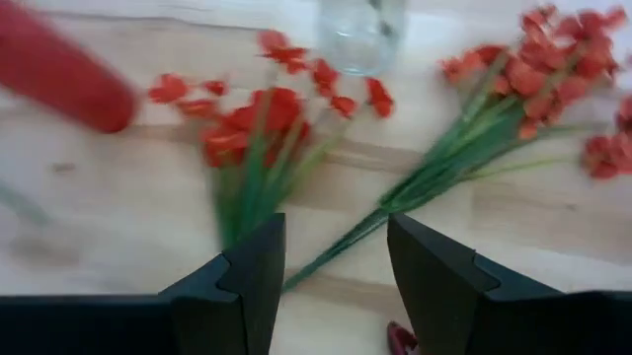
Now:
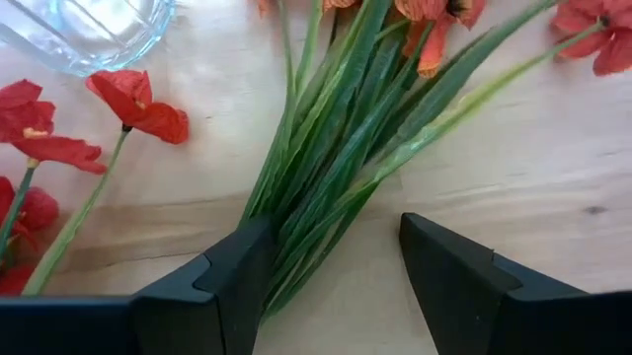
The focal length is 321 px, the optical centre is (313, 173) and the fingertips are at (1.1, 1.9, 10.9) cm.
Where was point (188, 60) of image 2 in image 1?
[397, 82]
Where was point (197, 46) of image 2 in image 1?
[402, 76]
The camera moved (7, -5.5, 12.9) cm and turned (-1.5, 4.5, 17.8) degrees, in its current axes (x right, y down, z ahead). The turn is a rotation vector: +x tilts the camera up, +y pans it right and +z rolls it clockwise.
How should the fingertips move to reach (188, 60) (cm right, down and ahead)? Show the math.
Match in image 1: (397, 82)
Lens distortion: small
With the camera's turn undone = (397, 82) rotated by (1.5, -4.5, -17.8) degrees = (339, 57)
Shift in x = 339 - 188 = 151 px
Pixels from centre = 339 - 313 = 26 px
Depth = (focal length * move right - pixels from centre * move ahead) / shift = (321 * 7 - 26 * 12.9) / 151 = (2247 - 335.4) / 151 = 1911.6 / 151 = 12.7 cm
Right of the camera = (x - centre x) * depth / focal length = (188 - 313) * 12.7 / 321 = -4.9 cm
Down from the camera = (y - centre y) * depth / focal length = (60 - 173) * 12.7 / 321 = -4.5 cm
From the fingertips = (right, down, depth) - fingertips = (-4.9, -4.5, 12.7) - (1.1, 1.9, 10.9) = (-6.0, -6.4, 1.8) cm
Would the fingertips close on that exact spot? no
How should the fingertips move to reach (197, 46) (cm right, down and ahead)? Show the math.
Match in image 1: (402, 76)
Lens distortion: small
With the camera's turn undone = (402, 76) rotated by (1.5, -4.5, -17.8) degrees = (342, 50)
Shift in x = 342 - 197 = 145 px
Pixels from centre = 342 - 313 = 29 px
Depth = (focal length * move right - pixels from centre * move ahead) / shift = (321 * 7 - 29 * 12.9) / 145 = (2247 - 374.1) / 145 = 1872.9 / 145 = 12.9 cm
Right of the camera = (x - centre x) * depth / focal length = (197 - 313) * 12.9 / 321 = -4.7 cm
Down from the camera = (y - centre y) * depth / focal length = (46 - 173) * 12.9 / 321 = -5.1 cm
From the fingertips = (right, down, depth) - fingertips = (-4.7, -5.1, 12.9) - (1.1, 1.9, 10.9) = (-5.8, -7.0, 2.0) cm
Would the fingertips close on that exact spot? no
